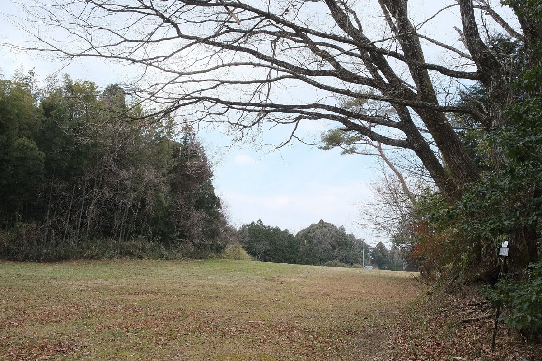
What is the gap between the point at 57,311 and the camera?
620 cm

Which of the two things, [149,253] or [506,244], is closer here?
[506,244]

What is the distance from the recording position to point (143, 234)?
65.4 feet

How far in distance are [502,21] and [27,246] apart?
17333 millimetres

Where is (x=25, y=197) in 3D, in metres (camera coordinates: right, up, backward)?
(-10.63, -0.72, -14.83)

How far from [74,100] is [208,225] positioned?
18162 mm

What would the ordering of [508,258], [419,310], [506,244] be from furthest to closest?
[419,310] > [508,258] > [506,244]

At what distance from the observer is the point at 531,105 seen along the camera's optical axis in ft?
10.4

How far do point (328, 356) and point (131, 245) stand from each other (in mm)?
15655

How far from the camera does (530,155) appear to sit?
309 centimetres

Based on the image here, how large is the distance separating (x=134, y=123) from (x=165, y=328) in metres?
3.46

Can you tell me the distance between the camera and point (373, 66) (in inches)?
221

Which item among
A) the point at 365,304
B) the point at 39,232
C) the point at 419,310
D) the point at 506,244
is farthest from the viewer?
the point at 39,232

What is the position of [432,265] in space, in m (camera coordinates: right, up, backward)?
(5.91, -3.12, -12.49)

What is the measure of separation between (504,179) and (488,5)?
4.71m

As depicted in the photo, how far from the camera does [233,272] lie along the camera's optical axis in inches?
654

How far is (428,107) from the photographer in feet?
16.3

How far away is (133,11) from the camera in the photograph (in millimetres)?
5004

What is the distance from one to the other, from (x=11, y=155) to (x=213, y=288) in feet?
30.7

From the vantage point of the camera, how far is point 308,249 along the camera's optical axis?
3753 cm

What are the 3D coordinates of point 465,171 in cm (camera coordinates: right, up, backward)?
(310, 14, -546)

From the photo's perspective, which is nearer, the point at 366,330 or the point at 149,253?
the point at 366,330

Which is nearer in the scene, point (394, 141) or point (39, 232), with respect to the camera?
point (394, 141)
